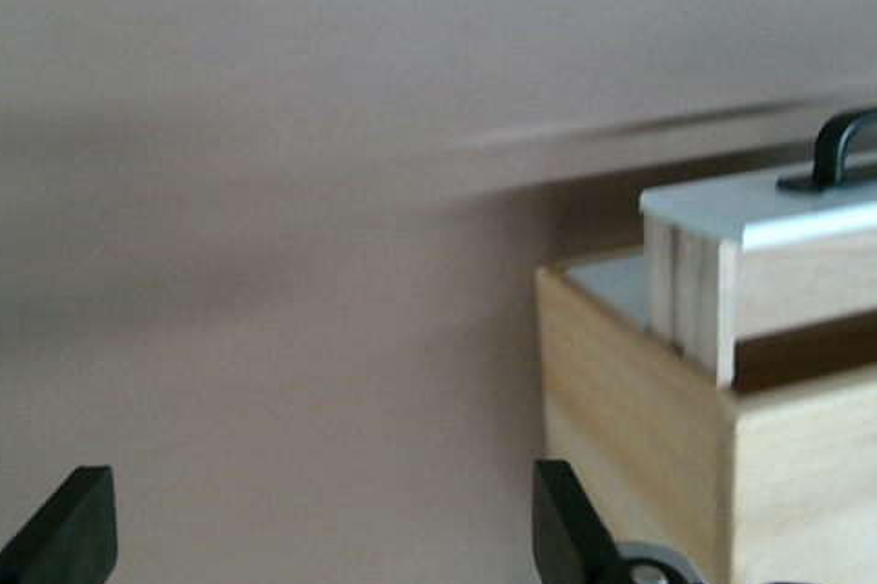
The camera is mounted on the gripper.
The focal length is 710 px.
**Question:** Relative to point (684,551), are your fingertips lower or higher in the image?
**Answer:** Higher

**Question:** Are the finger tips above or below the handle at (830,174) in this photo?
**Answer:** Below

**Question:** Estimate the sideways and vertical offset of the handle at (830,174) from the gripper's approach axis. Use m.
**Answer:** Right by 0.232 m / up by 0.063 m

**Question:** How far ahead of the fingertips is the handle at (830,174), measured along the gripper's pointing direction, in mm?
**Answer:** 182 mm

